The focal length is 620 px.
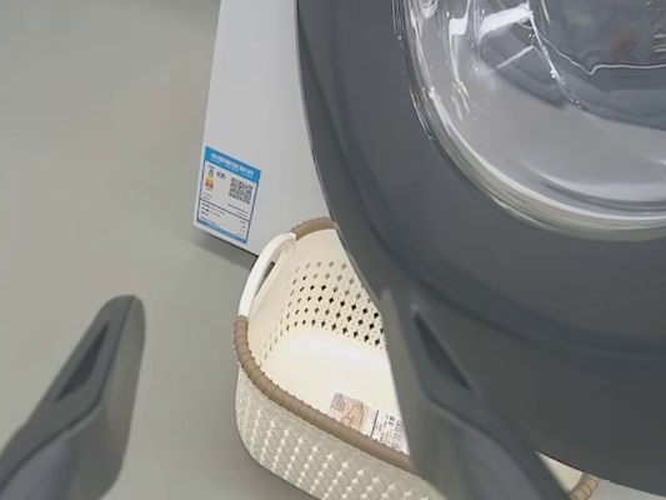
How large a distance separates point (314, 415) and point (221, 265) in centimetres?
29.2

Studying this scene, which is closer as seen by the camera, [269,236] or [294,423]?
[294,423]

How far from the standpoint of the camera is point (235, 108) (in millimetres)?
561

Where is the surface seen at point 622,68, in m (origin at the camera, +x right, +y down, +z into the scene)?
(0.209, -0.132, 0.465)

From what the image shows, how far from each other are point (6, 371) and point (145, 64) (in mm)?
545

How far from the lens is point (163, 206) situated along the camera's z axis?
2.340 ft

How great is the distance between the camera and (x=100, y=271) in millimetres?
628

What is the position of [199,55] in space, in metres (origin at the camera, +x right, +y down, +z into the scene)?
(-0.210, -0.310, 0.957)

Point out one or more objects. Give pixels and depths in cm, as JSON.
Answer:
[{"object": "clothes", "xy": [595, 15], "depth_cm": 45.2}]

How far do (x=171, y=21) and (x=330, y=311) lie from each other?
65.4cm

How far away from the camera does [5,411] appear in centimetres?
50.0

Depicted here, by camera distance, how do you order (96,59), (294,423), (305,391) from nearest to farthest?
1. (294,423)
2. (305,391)
3. (96,59)

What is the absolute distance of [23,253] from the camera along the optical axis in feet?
2.021

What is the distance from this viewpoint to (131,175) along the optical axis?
736 mm

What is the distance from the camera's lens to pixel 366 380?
2.039 ft

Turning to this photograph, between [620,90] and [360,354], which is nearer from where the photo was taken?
[620,90]

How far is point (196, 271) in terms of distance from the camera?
664mm

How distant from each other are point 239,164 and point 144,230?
0.158m
